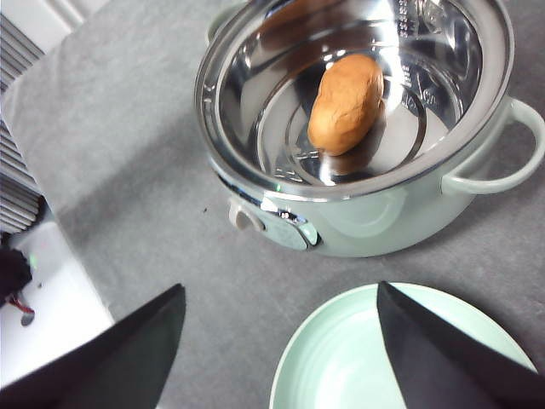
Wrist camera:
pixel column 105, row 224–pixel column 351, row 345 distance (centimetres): 32.6
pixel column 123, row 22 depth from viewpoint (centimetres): 64.7
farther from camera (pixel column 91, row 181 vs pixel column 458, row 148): pixel column 91, row 181
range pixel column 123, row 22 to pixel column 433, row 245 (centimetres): 60.3
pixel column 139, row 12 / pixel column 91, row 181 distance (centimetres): 31.9
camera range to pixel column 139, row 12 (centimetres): 64.6
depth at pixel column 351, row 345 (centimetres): 33.0
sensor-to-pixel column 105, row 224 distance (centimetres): 47.6
